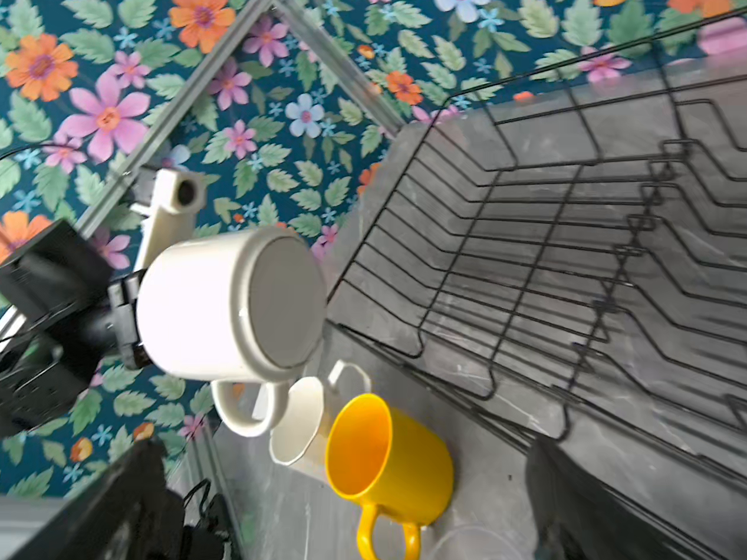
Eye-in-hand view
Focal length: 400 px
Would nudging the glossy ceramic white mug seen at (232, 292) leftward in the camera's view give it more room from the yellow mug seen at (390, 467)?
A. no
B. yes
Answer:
B
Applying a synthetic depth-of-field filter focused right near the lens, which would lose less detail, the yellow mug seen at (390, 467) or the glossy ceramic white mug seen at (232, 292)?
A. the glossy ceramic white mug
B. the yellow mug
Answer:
A
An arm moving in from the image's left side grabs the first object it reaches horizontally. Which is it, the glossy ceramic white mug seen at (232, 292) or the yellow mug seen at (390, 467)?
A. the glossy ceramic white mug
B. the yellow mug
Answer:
A
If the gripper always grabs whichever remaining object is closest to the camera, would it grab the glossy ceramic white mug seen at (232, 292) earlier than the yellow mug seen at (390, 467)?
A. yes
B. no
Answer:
A
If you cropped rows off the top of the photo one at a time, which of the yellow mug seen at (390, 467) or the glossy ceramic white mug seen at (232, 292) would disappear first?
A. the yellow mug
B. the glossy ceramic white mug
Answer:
B
